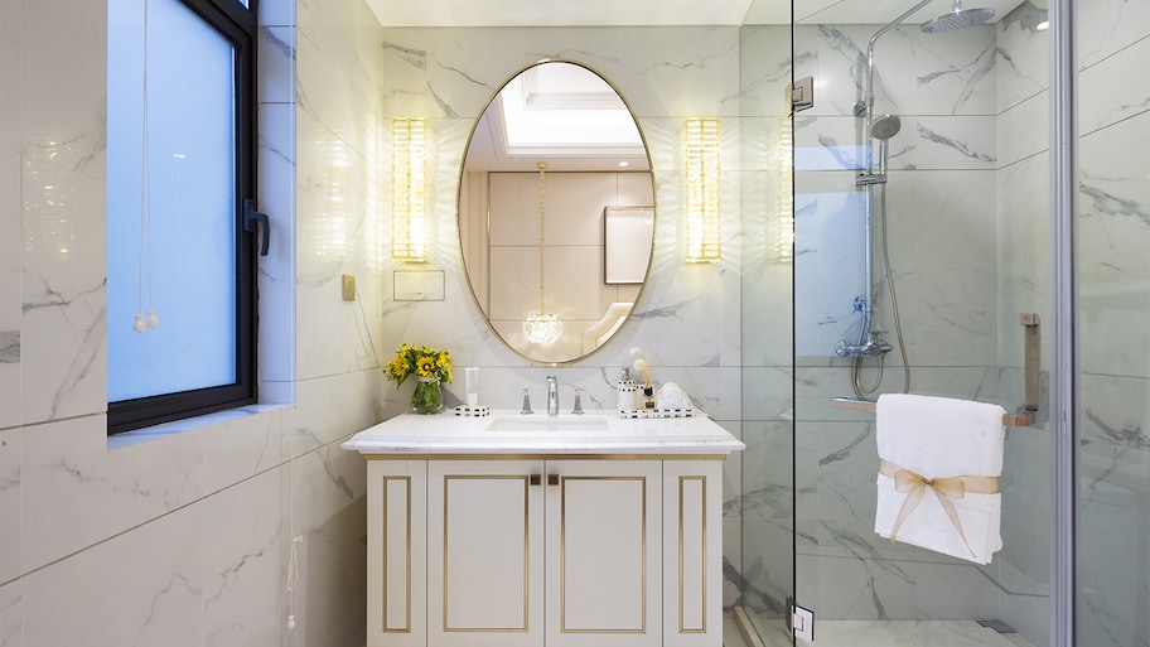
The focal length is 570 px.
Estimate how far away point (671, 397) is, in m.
2.21
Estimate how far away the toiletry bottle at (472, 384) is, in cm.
228.9
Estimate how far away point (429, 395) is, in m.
2.25
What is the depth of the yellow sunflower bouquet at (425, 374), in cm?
224.8
